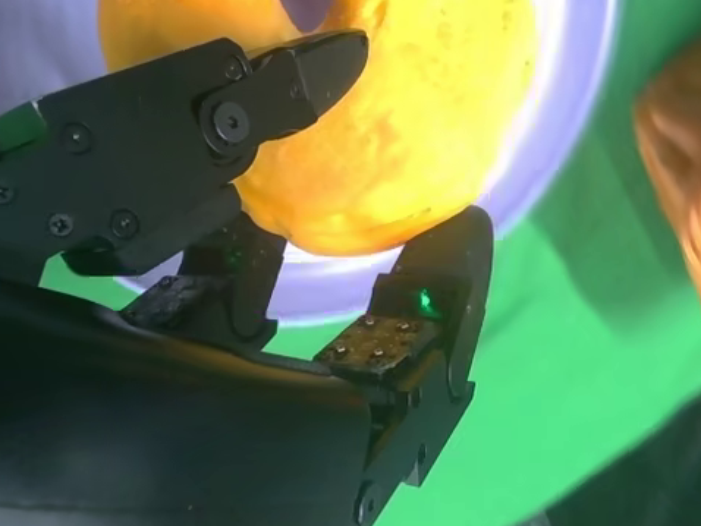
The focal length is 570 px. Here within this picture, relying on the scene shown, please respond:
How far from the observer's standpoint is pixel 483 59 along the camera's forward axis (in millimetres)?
127

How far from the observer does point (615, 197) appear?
0.858ft

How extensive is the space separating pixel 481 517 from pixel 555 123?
318 millimetres

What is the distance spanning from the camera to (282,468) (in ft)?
0.219

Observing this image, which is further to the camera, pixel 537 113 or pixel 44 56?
pixel 537 113

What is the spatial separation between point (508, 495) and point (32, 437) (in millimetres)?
414

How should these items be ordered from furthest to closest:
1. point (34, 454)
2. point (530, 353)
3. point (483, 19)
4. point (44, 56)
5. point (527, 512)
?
point (527, 512) > point (530, 353) > point (44, 56) > point (483, 19) > point (34, 454)

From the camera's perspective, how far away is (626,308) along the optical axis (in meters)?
0.315

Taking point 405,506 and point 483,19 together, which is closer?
point 483,19

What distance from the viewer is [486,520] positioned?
0.421 m

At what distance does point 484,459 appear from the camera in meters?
0.368

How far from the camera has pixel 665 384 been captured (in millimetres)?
371

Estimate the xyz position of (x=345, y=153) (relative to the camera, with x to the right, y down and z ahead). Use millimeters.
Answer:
(-1, -23, 122)

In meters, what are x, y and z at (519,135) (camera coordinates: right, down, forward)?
(0.065, -0.049, 0.217)

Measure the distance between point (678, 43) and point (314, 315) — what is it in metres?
0.183

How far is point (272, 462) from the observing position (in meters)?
0.066

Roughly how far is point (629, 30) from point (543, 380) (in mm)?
201

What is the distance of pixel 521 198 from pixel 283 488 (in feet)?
0.591

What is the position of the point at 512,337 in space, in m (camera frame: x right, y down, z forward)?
(0.086, 0.040, 0.300)

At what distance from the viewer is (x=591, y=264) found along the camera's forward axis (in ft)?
0.936

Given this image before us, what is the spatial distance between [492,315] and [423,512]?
0.178m

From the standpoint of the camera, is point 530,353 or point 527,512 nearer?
point 530,353

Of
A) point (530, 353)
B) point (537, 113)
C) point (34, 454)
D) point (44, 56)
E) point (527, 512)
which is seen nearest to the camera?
point (34, 454)
